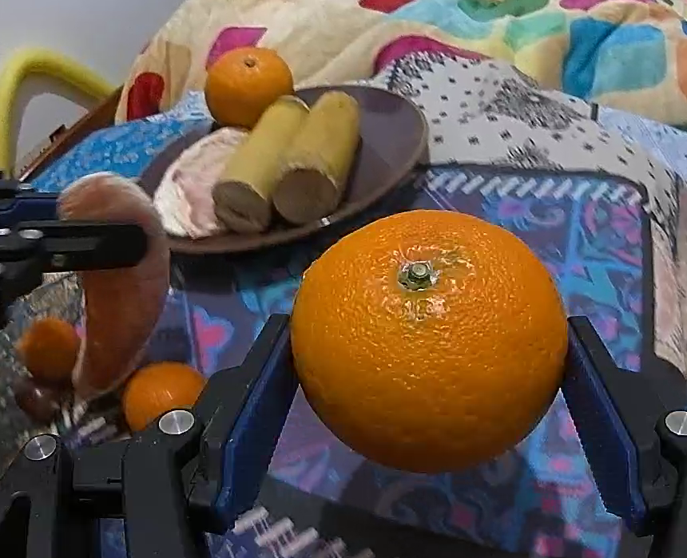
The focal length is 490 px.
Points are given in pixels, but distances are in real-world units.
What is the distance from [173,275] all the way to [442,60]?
32.4cm

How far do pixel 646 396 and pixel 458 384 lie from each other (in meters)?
0.036

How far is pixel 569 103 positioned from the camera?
15.88 inches

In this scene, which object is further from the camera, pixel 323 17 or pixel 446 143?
pixel 323 17

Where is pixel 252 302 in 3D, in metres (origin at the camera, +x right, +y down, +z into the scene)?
(-0.044, 0.012, 0.237)

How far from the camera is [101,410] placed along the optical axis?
0.205 m

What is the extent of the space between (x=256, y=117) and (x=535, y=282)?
27.5 centimetres

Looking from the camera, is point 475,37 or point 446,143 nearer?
point 446,143

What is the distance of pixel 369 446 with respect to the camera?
0.098m

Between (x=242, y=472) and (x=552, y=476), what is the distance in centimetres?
11.2

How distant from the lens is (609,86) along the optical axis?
0.422m

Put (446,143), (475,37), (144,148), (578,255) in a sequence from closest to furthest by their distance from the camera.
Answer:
(578,255) → (446,143) → (144,148) → (475,37)

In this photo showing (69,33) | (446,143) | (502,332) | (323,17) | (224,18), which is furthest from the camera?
(69,33)

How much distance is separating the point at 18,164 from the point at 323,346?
1.471 meters

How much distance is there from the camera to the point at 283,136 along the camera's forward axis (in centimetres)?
28.3

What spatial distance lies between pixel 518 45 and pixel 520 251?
47.4cm

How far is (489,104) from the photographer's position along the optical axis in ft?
1.216

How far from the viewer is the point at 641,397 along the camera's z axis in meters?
0.077

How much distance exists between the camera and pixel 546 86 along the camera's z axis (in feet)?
1.466

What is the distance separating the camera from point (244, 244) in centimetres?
23.0

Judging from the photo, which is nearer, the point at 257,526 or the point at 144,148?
the point at 257,526

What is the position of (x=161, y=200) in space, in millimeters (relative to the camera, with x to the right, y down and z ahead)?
(-107, -42, 274)

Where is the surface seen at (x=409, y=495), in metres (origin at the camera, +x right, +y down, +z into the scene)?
(0.020, 0.074, 0.156)
